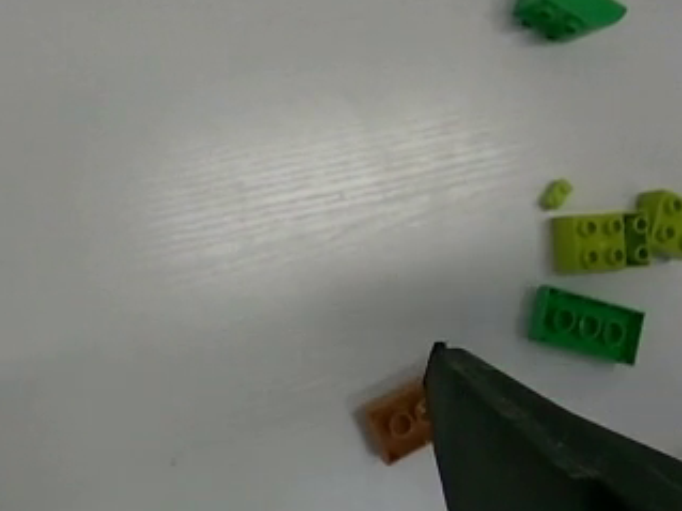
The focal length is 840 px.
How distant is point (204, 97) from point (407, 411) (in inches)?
7.58

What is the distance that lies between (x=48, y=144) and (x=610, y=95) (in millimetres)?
315

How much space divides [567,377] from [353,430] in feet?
0.425

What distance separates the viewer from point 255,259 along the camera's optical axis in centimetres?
42.7

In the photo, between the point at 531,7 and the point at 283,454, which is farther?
the point at 531,7

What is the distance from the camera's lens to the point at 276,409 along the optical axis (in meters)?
0.429

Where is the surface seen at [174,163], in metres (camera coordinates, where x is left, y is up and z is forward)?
(0.084, 0.046, 0.414)

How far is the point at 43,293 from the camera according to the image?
391 millimetres

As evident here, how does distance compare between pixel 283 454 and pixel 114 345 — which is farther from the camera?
pixel 283 454

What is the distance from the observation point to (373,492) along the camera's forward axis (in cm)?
44.7

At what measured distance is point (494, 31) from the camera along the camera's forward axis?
47.6 cm

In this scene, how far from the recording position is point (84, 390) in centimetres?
39.6

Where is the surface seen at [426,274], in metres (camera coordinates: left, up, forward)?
(-0.045, -0.010, 0.459)

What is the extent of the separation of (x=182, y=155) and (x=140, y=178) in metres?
0.025

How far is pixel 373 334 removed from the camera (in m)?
0.448

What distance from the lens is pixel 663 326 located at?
0.509 metres

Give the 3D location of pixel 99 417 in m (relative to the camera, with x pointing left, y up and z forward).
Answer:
(0.118, -0.080, 0.398)

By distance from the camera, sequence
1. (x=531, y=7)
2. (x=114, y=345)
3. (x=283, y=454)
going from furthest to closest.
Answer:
(x=531, y=7) > (x=283, y=454) > (x=114, y=345)

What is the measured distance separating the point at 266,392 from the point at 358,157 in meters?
0.132

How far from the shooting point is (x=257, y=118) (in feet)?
1.407

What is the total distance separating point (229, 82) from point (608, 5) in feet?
0.676

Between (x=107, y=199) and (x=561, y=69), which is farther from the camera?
(x=561, y=69)

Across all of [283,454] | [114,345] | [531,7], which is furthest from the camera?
[531,7]
